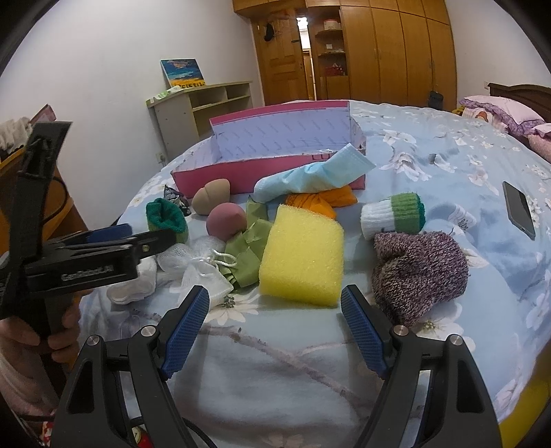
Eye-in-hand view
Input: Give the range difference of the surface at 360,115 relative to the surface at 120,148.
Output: -422 millimetres
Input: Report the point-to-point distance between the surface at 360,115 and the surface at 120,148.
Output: 1458 millimetres
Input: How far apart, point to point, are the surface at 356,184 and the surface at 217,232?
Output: 170 millimetres
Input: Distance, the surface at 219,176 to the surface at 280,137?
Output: 176 millimetres
